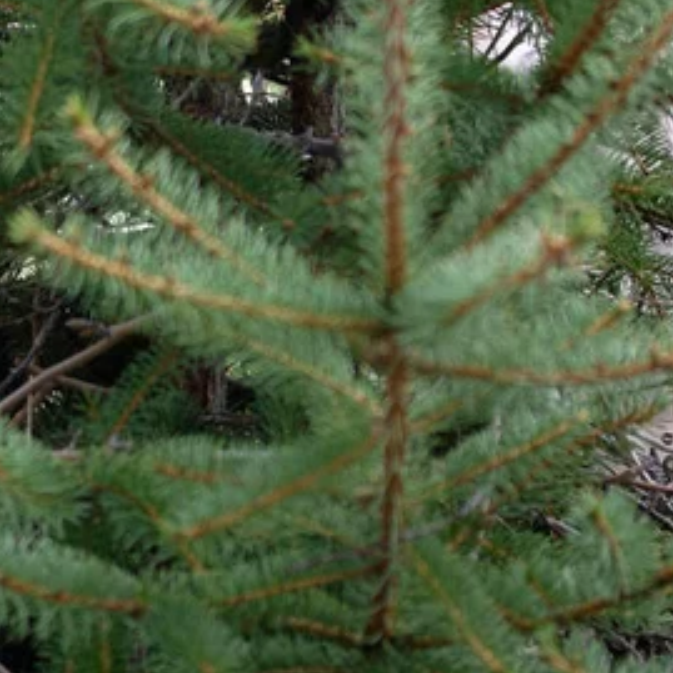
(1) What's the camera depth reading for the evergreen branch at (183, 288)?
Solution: 116.6 cm
